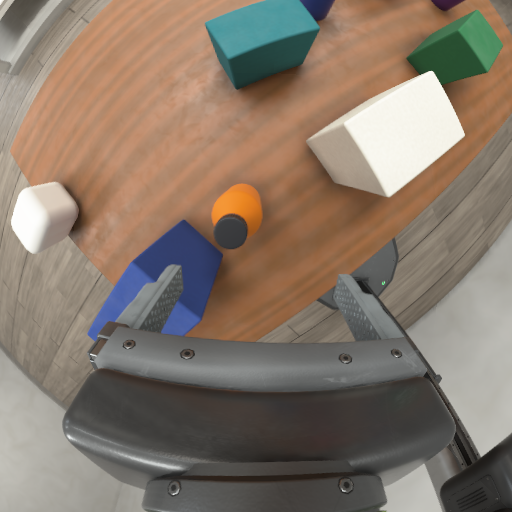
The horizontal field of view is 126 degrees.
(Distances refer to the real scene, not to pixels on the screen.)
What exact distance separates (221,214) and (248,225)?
3.4 cm

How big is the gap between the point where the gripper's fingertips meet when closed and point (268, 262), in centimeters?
31.7

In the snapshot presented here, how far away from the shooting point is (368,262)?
1.05 m

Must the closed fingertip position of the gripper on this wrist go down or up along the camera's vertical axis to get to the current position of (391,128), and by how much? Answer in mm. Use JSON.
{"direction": "up", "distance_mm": 160}

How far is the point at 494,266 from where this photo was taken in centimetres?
116.6

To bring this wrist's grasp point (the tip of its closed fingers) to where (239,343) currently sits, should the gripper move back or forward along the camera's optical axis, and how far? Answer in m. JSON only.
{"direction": "back", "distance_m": 0.090}

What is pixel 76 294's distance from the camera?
4.699 feet

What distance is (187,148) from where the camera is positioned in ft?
1.29

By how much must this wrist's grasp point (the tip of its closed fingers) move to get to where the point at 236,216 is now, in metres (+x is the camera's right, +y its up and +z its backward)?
(-0.022, 0.058, -0.067)

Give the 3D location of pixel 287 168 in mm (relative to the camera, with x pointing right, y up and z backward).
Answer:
(58, 162, -409)

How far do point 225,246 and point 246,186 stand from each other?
0.17 meters

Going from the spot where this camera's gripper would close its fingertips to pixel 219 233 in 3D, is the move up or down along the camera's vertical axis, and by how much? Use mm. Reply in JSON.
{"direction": "up", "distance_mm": 41}

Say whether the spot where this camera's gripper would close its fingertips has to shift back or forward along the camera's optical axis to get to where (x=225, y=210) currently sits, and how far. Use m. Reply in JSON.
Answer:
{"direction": "forward", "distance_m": 0.098}

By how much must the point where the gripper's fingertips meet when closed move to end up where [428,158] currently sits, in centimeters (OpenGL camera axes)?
(20.6, 13.7, -4.8)

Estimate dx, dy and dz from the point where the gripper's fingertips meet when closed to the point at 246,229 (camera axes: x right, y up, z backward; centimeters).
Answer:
(-1.2, 4.5, -6.4)

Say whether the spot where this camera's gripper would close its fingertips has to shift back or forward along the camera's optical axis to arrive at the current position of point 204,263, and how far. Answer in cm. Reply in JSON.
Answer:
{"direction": "forward", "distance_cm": 21.5}

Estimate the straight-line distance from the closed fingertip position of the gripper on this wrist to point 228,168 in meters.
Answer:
0.31

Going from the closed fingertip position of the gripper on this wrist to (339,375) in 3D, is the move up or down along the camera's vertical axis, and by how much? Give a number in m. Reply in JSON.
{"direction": "down", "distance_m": 0.017}

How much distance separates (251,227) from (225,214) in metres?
0.04

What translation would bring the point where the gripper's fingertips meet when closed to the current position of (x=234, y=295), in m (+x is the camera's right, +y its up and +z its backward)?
(-0.050, -0.068, -0.345)
